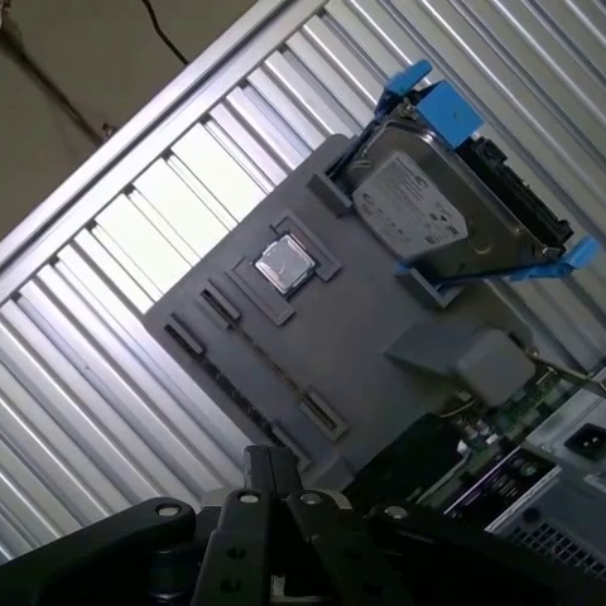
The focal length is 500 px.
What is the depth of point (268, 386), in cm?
37.1
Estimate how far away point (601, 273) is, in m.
0.37
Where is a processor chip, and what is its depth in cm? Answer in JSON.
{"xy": [285, 264], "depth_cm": 35.8}
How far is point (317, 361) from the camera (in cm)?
37.0
